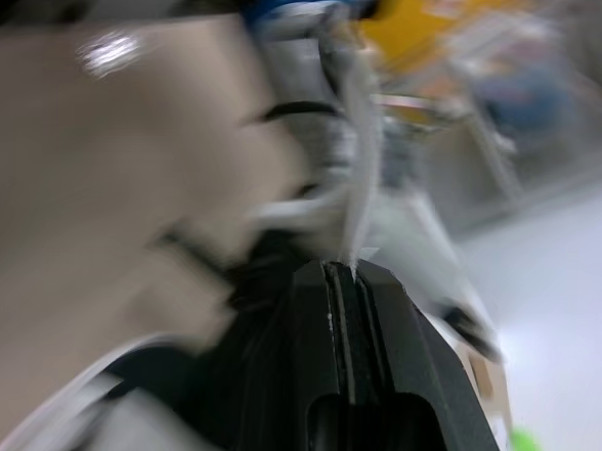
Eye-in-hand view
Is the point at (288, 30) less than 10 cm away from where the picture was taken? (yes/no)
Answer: no
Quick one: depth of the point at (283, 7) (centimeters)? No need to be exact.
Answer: around 23 cm
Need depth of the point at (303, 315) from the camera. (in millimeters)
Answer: around 68 mm
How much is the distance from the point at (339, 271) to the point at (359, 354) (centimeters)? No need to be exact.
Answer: around 2 cm
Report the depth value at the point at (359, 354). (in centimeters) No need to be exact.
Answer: around 6 cm
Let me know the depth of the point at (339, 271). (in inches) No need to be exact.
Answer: around 3 in
